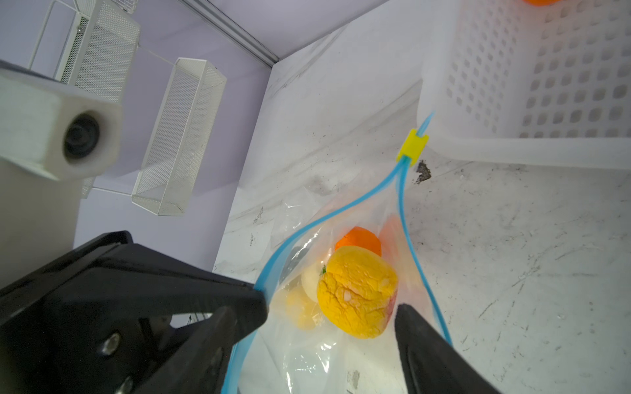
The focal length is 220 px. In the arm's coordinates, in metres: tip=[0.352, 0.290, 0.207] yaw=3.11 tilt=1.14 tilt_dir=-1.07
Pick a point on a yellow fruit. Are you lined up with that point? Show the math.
Yellow fruit: at (357, 296)
Spot straight below the gripper: (456, 306)
Error right in the picture: about -0.028 m
Error up in the picture: about 0.008 m
Picture right, in the arm's axes = (cos(yaw), sin(yaw)) = (cos(3.11), sin(3.11)) = (-1.000, 0.032)
Picture up, in the arm's axes = (-sin(yaw), cos(yaw)) = (-0.032, -1.000)
Move = error right * picture right + error up * picture up = -0.028 * (-1.000, 0.032) + 0.008 * (-0.032, -1.000) = (0.028, -0.009) m
Target = tip + move = (0.352, 0.290) + (0.028, -0.009) = (0.380, 0.281) m
Distance to move = sqrt(0.028^2 + (-0.009)^2) = 0.029 m
Lined up (within 0.02 m)? 0.029 >= 0.02, so no
